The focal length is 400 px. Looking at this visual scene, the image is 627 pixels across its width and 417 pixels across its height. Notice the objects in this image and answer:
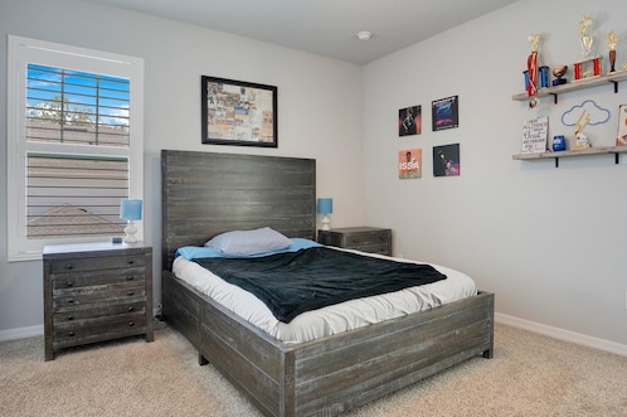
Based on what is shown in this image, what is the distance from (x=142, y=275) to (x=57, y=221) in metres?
0.89

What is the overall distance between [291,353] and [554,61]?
9.66ft

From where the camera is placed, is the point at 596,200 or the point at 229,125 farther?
the point at 229,125

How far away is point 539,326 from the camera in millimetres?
3183

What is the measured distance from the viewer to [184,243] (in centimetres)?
358

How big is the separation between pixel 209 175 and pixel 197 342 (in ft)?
5.16

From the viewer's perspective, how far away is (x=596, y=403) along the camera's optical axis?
6.83ft

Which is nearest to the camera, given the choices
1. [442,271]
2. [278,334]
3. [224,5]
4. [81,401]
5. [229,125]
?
[278,334]

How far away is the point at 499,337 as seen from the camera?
121 inches

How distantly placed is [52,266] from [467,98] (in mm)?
3606

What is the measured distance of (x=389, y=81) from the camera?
4.50 meters

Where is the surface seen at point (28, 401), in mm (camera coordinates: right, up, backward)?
(-1512, -1021, -2178)

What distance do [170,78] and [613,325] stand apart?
13.2 feet

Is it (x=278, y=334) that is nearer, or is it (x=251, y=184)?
(x=278, y=334)

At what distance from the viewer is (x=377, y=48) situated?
14.1 ft

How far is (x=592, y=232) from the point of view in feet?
9.38

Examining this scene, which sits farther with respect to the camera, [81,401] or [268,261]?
[268,261]

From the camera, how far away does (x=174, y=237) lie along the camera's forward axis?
11.6 ft

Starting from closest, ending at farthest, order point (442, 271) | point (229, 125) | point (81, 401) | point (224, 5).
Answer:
point (81, 401)
point (442, 271)
point (224, 5)
point (229, 125)

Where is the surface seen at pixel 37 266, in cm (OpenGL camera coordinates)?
(-215, -45, -317)

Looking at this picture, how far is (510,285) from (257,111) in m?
2.88

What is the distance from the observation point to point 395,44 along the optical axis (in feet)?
13.7

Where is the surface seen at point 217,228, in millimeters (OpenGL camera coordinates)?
(-892, -185, -3741)
